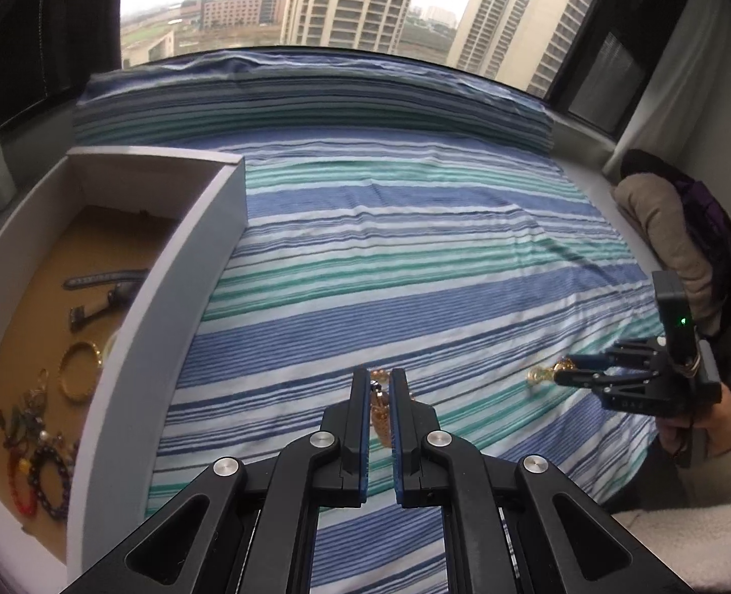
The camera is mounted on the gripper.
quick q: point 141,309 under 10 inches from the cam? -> Yep
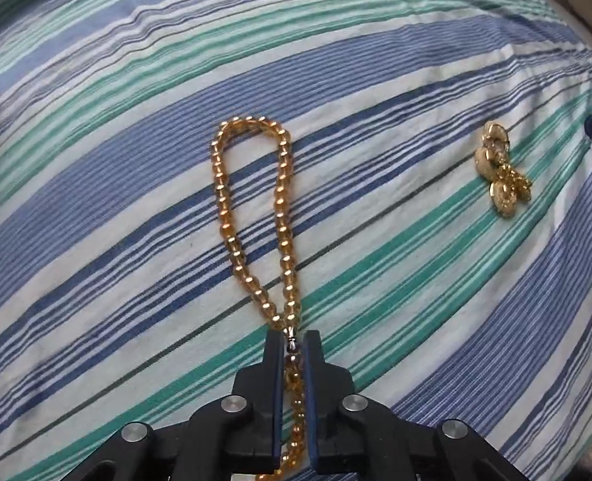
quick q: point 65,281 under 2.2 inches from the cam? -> Nope
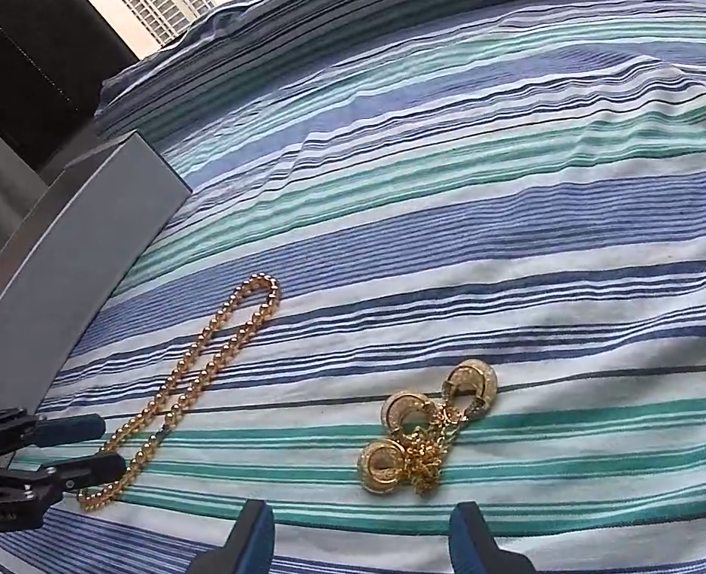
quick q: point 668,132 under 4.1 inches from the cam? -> Nope
